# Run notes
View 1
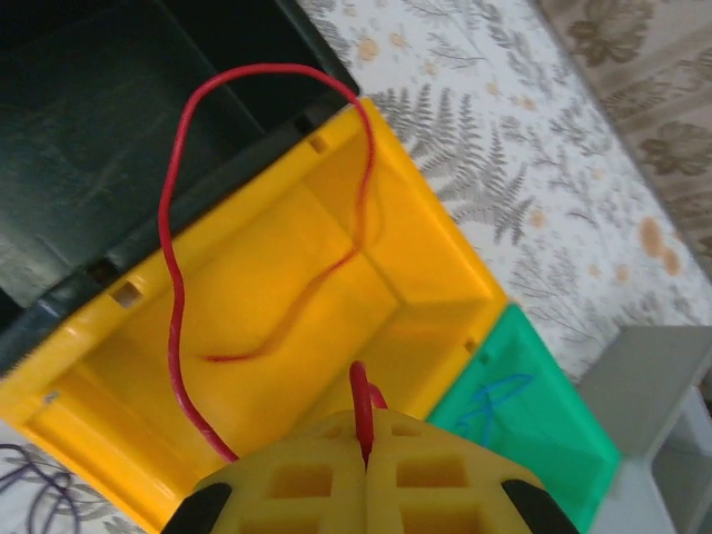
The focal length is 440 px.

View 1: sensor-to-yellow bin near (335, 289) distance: 9.9 inches
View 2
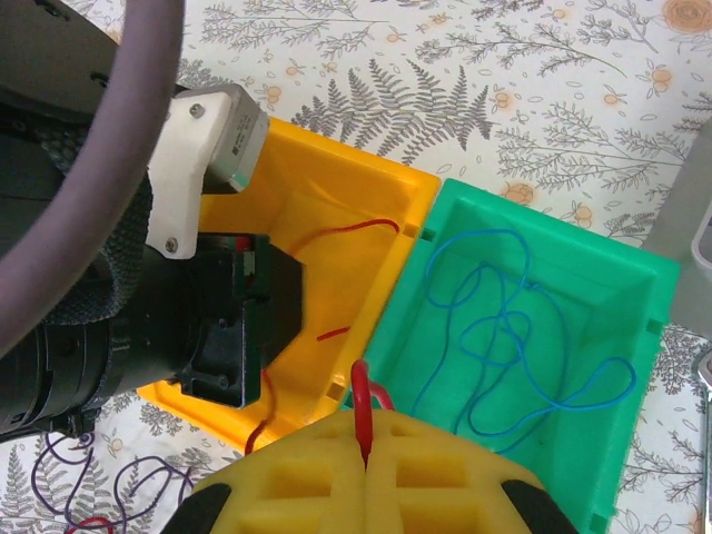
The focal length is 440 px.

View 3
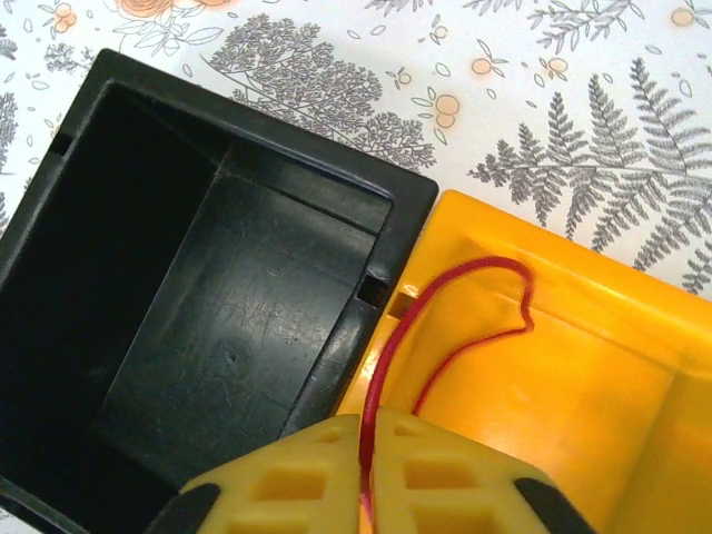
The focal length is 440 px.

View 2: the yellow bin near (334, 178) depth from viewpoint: 11.1 inches
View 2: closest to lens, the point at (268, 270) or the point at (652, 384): the point at (268, 270)
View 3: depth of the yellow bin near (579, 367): 6.9 inches
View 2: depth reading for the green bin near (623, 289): 9.3 inches
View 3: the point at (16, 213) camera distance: 5.4 inches
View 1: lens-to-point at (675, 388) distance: 11.4 inches
